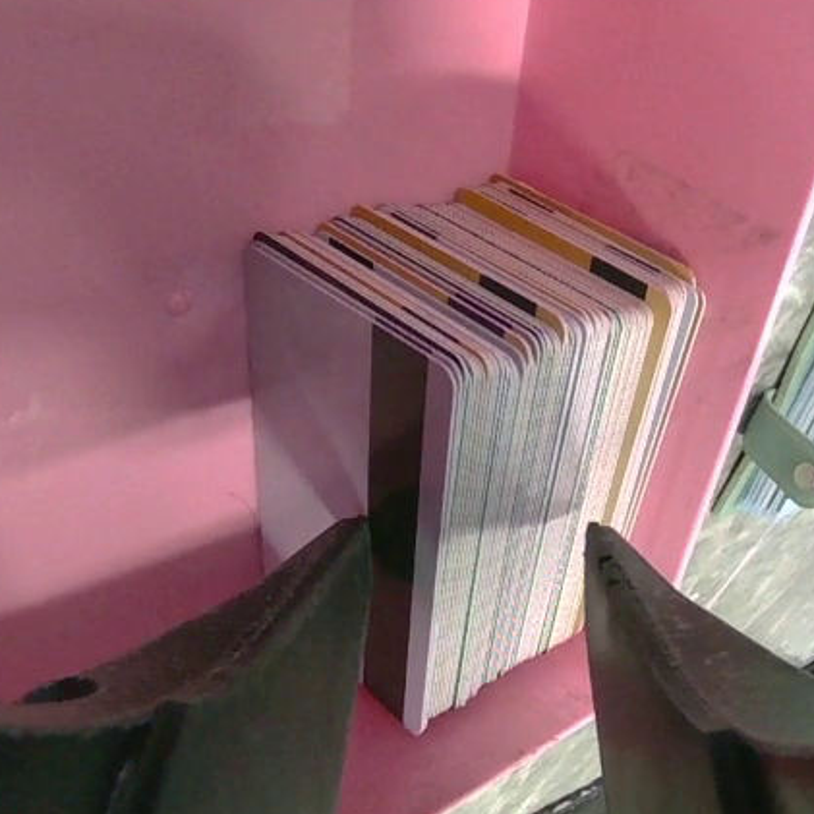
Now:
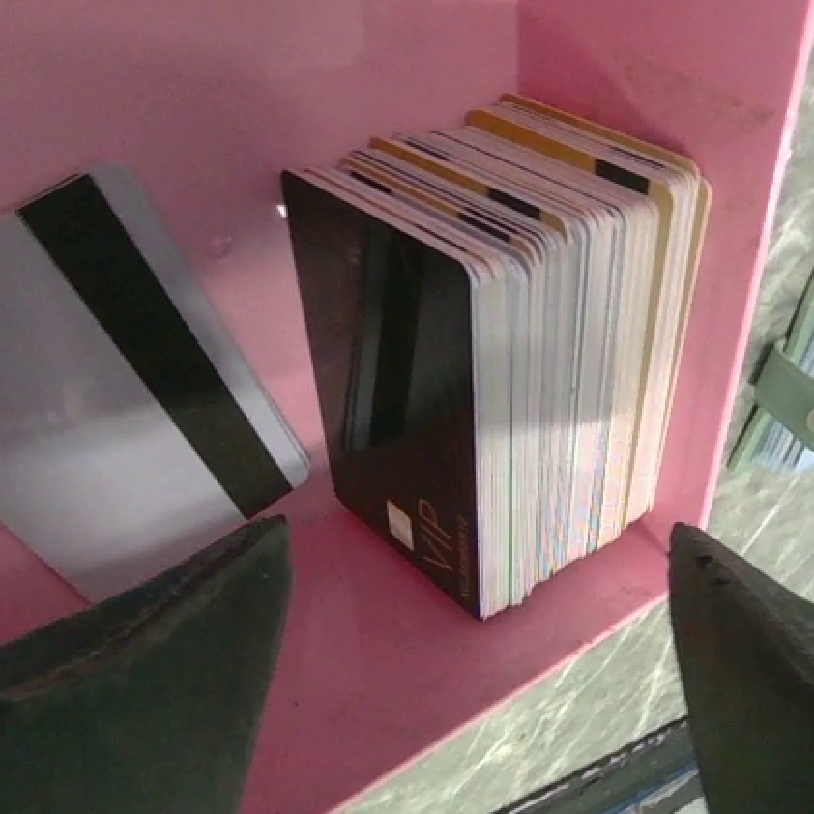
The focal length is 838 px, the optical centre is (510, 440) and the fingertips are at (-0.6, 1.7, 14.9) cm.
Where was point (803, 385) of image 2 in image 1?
[790, 439]
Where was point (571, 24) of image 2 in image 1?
[573, 114]
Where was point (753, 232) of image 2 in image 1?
[746, 349]
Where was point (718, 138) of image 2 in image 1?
[718, 250]
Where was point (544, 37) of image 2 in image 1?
[543, 122]
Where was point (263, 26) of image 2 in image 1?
[240, 75]
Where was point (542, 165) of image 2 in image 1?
[536, 256]
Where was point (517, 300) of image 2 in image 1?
[505, 397]
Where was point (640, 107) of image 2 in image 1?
[640, 208]
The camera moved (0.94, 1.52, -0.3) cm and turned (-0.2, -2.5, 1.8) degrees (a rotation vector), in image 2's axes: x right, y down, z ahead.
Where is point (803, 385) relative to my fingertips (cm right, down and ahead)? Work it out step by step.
In image 1: (790, 439)
Lens distortion: small
With the camera's turn undone = (790, 439) rotated by (0.2, 2.5, -1.8) degrees = (831, 427)
Disparity in y = 427 - 385 = 42 px
Pixels from centre = 427 - 440 = -13 px
Depth = (focal length * move down - pixels from centre * move ahead) / disparity = (838 * 1.52 - (-13) * (-0.3)) / 42 = (1273.76 - 3.9) / 42 = 1269.86 / 42 = 30.2 cm
Right of the camera = (x - centre x) * depth / focal length = (803 - 510) * 30.2 / 838 = 10.6 cm
Down from the camera = (y - centre y) * depth / focal length = (385 - 440) * 30.2 / 838 = -2.0 cm
Offset = (right, down, depth) - fingertips = (10.6, -2.0, 30.2) - (-0.6, 1.7, 14.9) = (11.2, -3.7, 15.3) cm
Between the fingers? no
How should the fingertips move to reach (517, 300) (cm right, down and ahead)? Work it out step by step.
In image 1: (505, 397)
Lens distortion: small
With the camera's turn undone = (505, 397) rotated by (0.2, 2.5, -1.8) degrees = (540, 394)
Disparity in y = 394 - 300 = 94 px
Pixels from centre = 394 - 440 = -46 px
Depth = (focal length * move down - pixels from centre * move ahead) / disparity = (838 * 1.52 - (-46) * (-0.3)) / 94 = (1273.76 - 13.8) / 94 = 1259.96 / 94 = 13.4 cm
Right of the camera = (x - centre x) * depth / focal length = (517 - 510) * 13.4 / 838 = 0.1 cm
Down from the camera = (y - centre y) * depth / focal length = (300 - 440) * 13.4 / 838 = -2.2 cm
Offset = (right, down, depth) - fingertips = (0.1, -2.2, 13.4) - (-0.6, 1.7, 14.9) = (0.7, -3.9, -1.5) cm
Between the fingers? no
